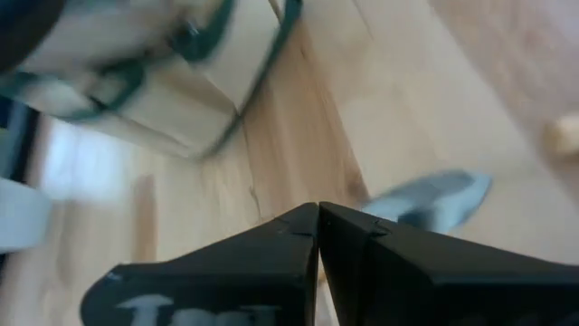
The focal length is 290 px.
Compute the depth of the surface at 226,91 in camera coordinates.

approx. 21.8 cm

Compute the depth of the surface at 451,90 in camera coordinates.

approx. 17.9 cm

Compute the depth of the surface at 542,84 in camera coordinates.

approx. 15.9 cm

